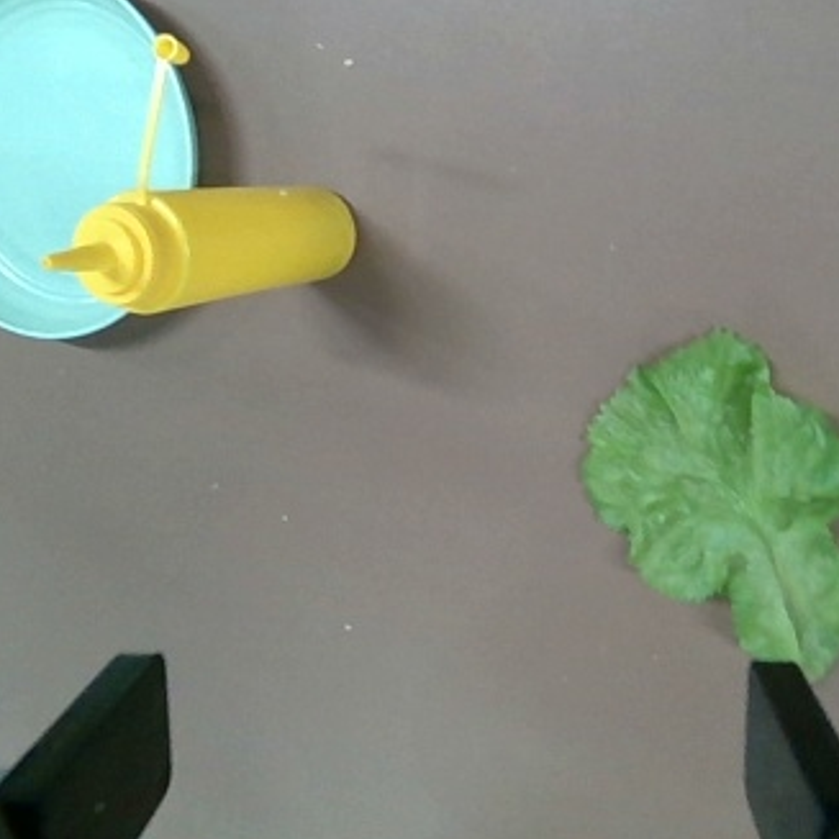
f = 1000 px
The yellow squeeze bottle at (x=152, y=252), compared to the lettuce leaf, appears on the left side in the image.
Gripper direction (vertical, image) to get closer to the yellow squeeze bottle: up.
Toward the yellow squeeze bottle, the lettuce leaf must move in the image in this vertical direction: up.
